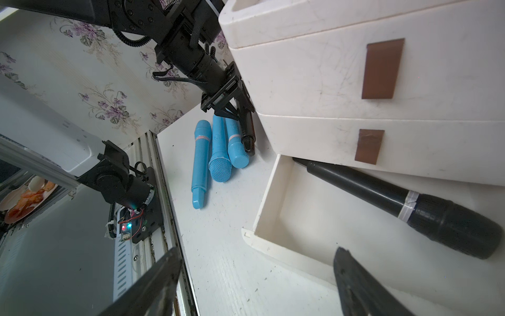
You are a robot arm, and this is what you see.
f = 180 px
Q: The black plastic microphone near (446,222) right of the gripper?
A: Yes
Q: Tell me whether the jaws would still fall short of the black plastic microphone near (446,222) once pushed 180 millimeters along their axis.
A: No
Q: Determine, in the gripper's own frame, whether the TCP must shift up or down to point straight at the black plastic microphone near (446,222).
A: Down
